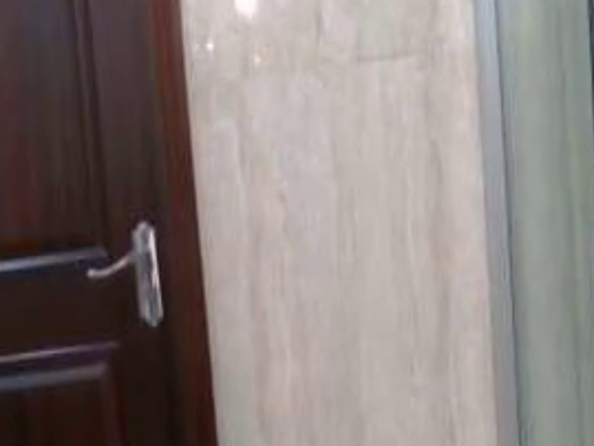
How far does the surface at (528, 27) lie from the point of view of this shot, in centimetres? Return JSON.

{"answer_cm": 127.8}

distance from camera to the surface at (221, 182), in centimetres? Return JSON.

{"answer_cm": 132.5}

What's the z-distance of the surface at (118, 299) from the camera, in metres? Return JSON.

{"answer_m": 1.416}

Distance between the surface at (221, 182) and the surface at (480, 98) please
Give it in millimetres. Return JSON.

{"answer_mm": 479}

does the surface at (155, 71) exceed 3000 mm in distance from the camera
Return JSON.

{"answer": false}

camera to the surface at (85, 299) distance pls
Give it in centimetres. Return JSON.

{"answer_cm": 141.5}

